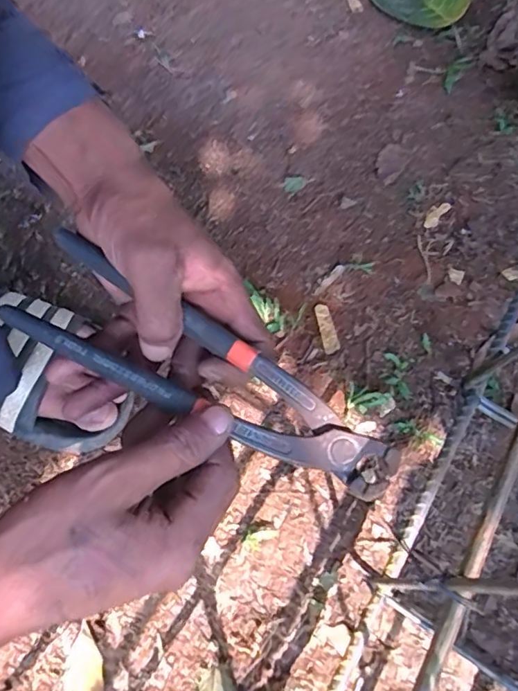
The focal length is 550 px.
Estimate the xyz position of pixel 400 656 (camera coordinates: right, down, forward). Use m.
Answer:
(0.109, 0.239, 0.415)

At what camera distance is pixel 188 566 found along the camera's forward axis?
24.3cm

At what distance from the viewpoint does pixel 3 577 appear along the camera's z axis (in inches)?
8.47

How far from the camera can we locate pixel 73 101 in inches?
11.97

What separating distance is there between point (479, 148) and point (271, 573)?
1.700 feet

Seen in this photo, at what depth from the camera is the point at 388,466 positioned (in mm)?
260

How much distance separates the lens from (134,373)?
27.6cm

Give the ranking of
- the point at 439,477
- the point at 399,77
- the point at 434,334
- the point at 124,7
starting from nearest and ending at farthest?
the point at 439,477
the point at 434,334
the point at 399,77
the point at 124,7

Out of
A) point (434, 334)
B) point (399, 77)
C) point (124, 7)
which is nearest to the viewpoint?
point (434, 334)

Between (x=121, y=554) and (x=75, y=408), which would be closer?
(x=121, y=554)

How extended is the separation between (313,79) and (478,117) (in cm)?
20.5

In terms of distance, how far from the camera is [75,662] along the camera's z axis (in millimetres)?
413

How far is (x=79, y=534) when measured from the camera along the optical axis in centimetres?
22.0

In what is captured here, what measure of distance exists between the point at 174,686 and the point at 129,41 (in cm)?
73.3

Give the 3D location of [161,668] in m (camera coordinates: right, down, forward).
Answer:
(-0.074, 0.246, 0.414)

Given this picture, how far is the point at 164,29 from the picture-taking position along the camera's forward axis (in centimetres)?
72.3

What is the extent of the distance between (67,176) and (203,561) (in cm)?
31.0

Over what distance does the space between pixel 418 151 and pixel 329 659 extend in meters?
0.532

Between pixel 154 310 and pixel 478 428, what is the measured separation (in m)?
0.344

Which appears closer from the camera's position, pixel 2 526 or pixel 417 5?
pixel 2 526

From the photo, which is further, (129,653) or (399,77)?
(399,77)

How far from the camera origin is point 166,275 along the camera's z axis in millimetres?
265

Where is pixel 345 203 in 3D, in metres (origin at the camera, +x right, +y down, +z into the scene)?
(0.095, -0.156, 0.601)
